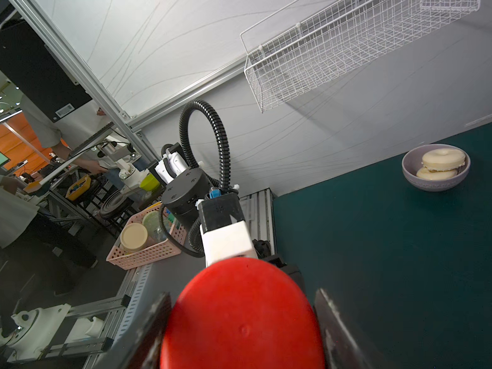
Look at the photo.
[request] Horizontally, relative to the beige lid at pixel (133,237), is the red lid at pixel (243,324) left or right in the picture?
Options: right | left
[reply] right
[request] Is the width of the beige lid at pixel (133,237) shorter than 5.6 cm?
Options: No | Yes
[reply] No
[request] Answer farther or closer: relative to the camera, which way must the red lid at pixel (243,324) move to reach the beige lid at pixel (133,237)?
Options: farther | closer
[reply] farther
